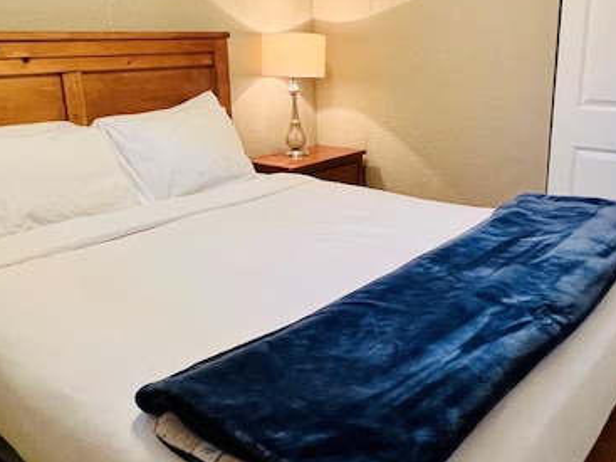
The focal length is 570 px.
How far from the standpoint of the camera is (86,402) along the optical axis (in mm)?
1136

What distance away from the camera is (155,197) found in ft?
7.83

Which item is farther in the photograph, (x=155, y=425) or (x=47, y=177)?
(x=47, y=177)

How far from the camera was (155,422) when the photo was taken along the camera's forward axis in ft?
3.45

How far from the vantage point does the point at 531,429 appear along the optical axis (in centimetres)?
101

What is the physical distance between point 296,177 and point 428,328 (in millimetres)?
1642

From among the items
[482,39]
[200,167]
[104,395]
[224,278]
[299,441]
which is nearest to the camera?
[299,441]

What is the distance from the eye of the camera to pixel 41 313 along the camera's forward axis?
1469 millimetres

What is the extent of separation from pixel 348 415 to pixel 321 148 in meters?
2.87

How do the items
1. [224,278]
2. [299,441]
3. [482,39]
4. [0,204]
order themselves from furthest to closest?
1. [482,39]
2. [0,204]
3. [224,278]
4. [299,441]

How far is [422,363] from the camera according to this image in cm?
107

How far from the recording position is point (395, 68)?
3343 mm

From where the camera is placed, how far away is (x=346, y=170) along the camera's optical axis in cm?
345

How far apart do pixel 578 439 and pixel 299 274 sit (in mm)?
823

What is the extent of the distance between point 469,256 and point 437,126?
1.85m

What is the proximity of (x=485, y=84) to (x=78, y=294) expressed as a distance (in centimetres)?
234

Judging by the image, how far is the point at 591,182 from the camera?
108 inches

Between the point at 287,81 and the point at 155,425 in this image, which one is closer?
the point at 155,425

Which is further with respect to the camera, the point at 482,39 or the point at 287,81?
the point at 287,81

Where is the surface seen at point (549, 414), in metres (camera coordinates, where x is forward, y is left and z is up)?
(1.05, -0.45, -0.34)

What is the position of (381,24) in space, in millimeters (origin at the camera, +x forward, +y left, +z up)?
(3323, -447, 1243)

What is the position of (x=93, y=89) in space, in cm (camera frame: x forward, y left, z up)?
(258, 96, 64)

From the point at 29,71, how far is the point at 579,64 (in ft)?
8.10
